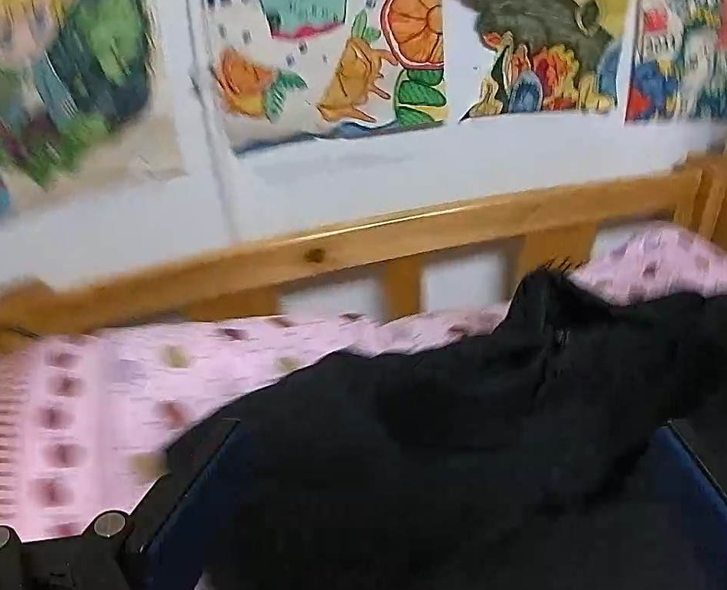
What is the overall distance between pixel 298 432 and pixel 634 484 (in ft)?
0.699

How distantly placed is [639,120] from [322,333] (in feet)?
1.813

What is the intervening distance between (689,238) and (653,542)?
15.73 inches

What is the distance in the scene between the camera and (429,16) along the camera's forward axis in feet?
1.523

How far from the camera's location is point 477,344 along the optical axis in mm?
285

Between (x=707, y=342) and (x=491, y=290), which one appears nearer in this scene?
(x=707, y=342)

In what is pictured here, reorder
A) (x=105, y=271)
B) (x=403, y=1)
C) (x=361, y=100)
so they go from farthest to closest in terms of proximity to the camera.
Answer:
(x=105, y=271), (x=361, y=100), (x=403, y=1)

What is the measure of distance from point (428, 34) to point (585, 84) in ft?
0.759

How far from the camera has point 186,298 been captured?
558 millimetres

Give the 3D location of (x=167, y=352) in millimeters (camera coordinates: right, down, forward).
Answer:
(-146, 42, 327)

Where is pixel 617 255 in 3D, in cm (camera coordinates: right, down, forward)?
(29.0, -4.6, 48.9)

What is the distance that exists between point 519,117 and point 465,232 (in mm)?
170

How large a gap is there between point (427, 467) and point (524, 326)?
0.365 ft

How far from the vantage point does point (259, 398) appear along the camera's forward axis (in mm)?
303

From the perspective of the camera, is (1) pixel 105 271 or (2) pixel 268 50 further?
(1) pixel 105 271

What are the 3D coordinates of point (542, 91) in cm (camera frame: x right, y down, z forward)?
(22.2, -26.5, 53.7)

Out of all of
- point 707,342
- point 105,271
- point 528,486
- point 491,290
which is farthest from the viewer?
point 491,290

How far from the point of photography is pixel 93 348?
0.310 meters

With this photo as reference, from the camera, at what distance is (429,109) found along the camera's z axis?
1.753 ft

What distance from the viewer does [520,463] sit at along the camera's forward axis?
0.269 meters

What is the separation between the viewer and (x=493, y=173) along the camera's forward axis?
23.63 inches

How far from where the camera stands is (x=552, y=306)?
30.1 cm
